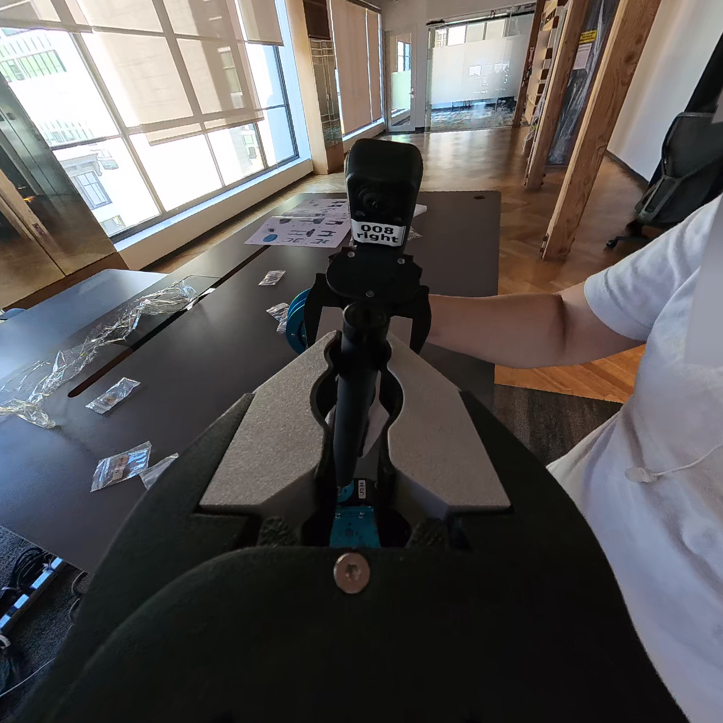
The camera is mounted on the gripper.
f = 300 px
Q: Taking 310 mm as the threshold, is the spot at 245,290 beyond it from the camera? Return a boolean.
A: true
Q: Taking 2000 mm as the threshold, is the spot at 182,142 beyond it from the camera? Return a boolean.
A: true
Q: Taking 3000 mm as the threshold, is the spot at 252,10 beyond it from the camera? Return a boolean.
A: true
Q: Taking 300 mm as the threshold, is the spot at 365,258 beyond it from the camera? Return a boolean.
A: false
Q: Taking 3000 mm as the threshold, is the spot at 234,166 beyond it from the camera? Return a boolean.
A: true
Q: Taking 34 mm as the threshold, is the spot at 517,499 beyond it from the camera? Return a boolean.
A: true
